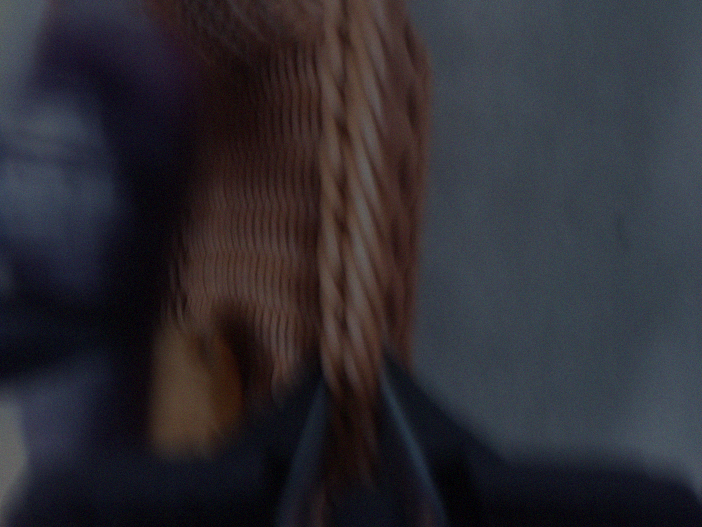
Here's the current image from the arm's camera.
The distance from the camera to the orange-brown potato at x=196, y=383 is 19.5cm.
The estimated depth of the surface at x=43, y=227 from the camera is 18.6cm.
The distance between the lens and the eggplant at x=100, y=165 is 19.6cm.
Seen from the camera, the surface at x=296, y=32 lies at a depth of 21.0cm.
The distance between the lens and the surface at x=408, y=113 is 14.7cm.
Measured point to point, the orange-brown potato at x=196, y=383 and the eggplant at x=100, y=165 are 9.4cm apart.
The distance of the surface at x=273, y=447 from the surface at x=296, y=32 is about 18.1cm.
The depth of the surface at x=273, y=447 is 8.1cm.
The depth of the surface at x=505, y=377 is 24.5cm.
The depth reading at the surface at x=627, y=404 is 22.1cm.
